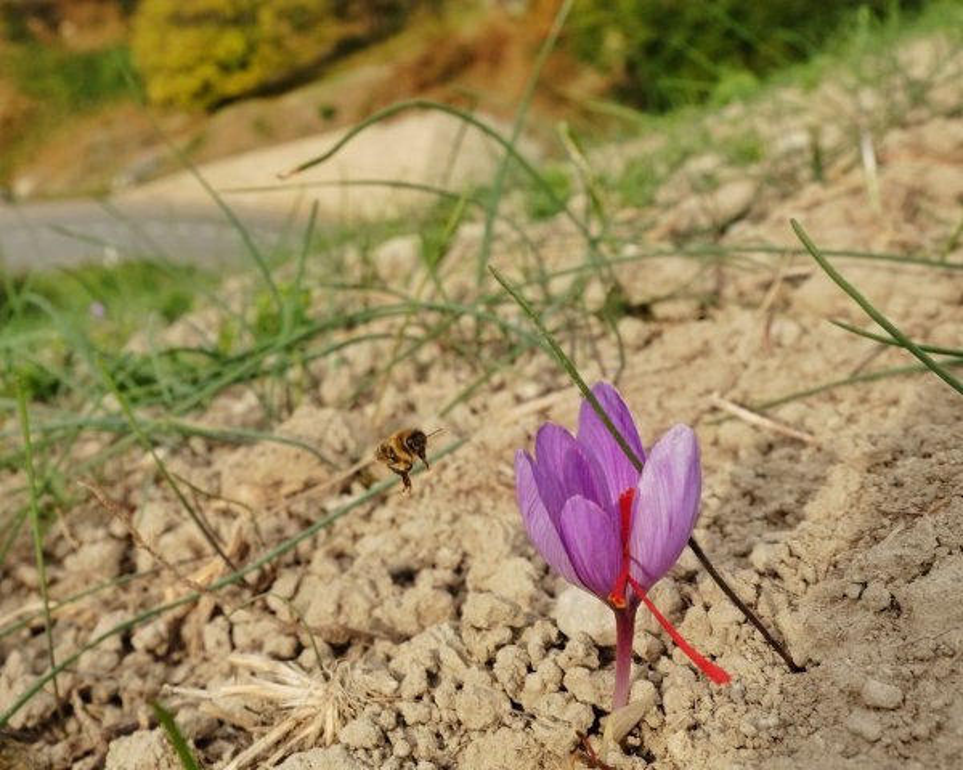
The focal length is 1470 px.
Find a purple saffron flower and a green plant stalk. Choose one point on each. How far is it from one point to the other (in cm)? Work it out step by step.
Purple saffron flower: pixel (612, 514), depth ≈ 29.6 cm
Green plant stalk: pixel (639, 466), depth ≈ 28.7 cm
Difference in the image plane ≈ 1.1 cm
Depth difference = 29.6 − 28.7 = 0.9 cm
Straight-line distance = √(difference in the image plane² + depth difference²) = √(1.1² + 0.9²) = 1.4 cm
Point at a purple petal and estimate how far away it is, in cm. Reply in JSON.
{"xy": [666, 504], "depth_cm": 28.0}
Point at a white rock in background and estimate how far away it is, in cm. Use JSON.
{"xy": [585, 616], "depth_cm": 33.4}
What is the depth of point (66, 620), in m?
0.413
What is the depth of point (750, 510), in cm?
37.0
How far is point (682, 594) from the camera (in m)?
0.341
